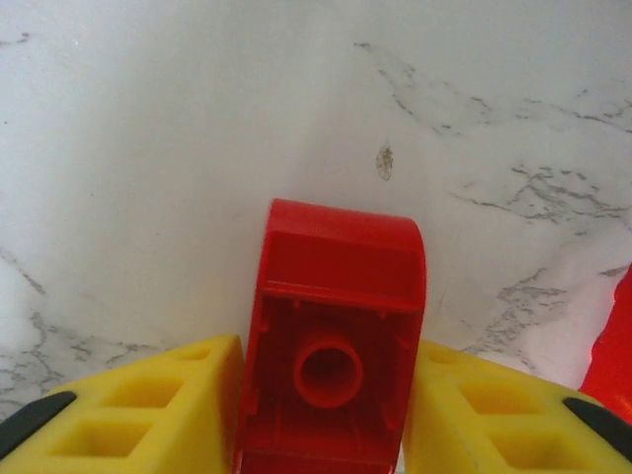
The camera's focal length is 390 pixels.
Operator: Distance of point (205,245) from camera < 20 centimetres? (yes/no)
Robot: yes
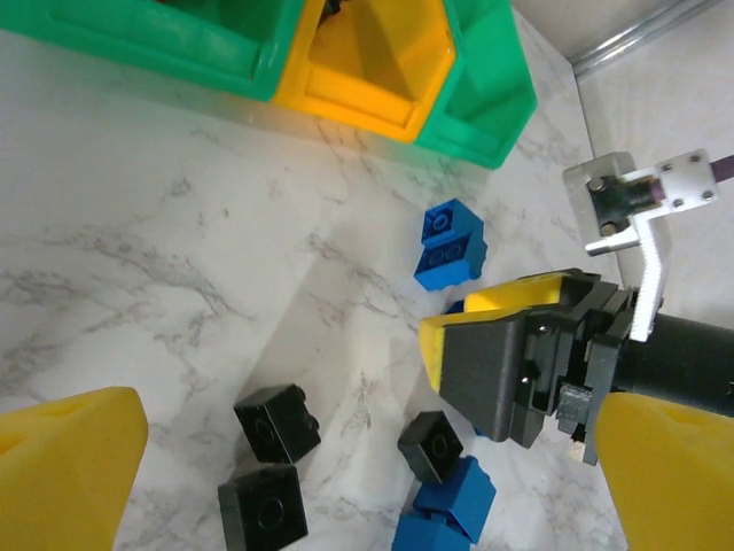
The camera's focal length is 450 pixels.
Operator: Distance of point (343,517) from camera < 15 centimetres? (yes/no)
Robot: no
